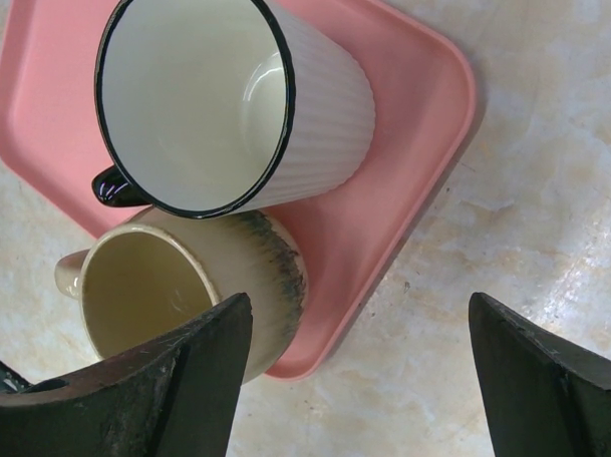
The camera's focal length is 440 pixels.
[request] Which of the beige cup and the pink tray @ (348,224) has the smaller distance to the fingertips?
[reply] Looks like the pink tray.
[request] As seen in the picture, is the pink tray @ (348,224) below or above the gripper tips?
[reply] The pink tray @ (348,224) appears above the gripper tips in the picture.
